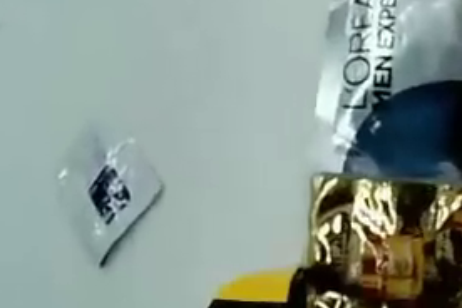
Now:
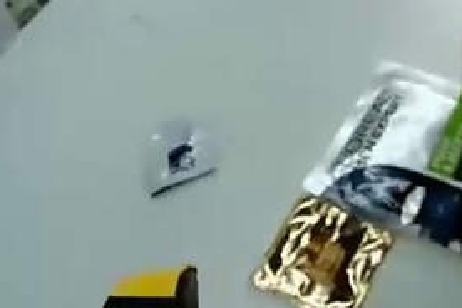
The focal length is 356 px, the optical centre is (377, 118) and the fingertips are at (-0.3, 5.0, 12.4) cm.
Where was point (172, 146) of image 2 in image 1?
[90, 180]
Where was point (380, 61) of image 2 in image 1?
out of view
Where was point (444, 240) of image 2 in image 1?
out of view
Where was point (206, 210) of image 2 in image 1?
[174, 252]
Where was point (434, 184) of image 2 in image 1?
out of view
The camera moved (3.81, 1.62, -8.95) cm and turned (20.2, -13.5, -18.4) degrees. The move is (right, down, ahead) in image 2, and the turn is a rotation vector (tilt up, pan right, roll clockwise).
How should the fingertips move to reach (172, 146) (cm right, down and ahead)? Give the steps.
In image 1: (90, 180)
Lens distortion: too large to triangulate
Depth by eye ~ 24.2 cm
Right of the camera ~ -15.9 cm
Down from the camera ~ 2.2 cm
From the fingertips = (right, down, depth) - fingertips = (-15.9, 2.2, 24.2) - (-0.3, 5.0, 12.4) = (-15.6, -2.8, 11.8) cm
If I closed now, would that point be between the fingertips? no
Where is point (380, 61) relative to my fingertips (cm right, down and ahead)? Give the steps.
In image 1: out of view, so can't triangulate
Depth by eye ~ 27.3 cm
Right of the camera = (x - centre x) * depth / focal length = (380 - 377) * 27.3 / 356 = 0.2 cm
Down from the camera = (y - centre y) * depth / focal length = (61 - 118) * 27.3 / 356 = -4.4 cm
From the fingertips = (right, down, depth) - fingertips = (0.2, -4.4, 27.3) - (-0.3, 5.0, 12.4) = (0.5, -9.4, 14.9) cm
If I closed now, would that point be between the fingertips? no
